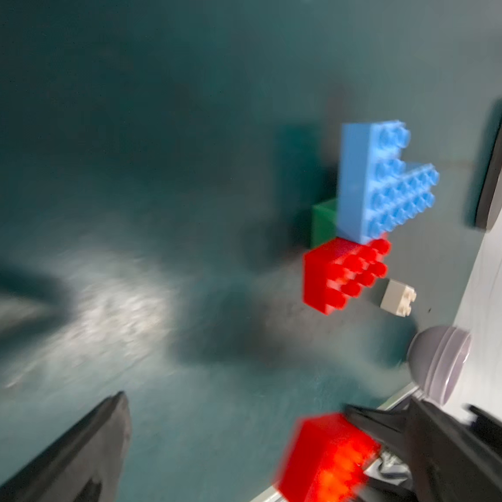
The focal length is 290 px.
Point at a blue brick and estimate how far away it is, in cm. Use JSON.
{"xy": [383, 192], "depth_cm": 17.0}
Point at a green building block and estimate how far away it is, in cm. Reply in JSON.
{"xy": [323, 228], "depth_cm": 19.0}
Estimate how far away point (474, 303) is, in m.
0.68
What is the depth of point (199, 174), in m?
0.13
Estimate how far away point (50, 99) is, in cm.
8.7
